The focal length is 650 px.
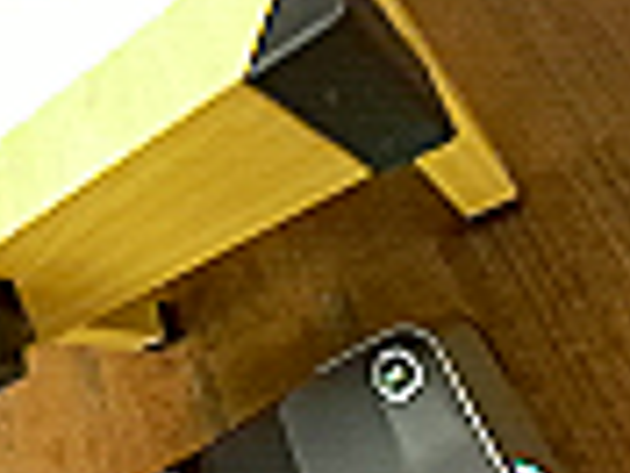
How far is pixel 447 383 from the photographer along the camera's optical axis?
27.78 inches

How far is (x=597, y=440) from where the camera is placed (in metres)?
0.87

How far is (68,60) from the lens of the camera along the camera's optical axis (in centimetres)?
35.7

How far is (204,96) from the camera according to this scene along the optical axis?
28.5 cm

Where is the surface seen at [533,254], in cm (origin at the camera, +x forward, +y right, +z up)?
(95.4, 31.5, -2.6)

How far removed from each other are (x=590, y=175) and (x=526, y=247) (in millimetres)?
133

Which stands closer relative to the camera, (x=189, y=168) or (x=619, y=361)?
(x=189, y=168)

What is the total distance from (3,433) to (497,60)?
1340 mm

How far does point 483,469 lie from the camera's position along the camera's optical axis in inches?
26.09

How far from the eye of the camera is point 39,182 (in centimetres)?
34.5

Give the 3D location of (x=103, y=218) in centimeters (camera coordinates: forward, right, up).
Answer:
(36.0, -11.9, 1.0)

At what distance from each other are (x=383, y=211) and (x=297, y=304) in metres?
0.22

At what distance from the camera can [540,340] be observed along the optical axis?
0.93 m

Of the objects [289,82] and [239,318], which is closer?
[289,82]

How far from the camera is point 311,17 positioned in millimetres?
262

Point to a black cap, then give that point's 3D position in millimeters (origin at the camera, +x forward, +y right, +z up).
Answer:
(340, 53), at (273, 10, 77)

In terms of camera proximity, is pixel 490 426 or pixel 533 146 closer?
pixel 490 426

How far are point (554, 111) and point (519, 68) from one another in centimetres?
9.5
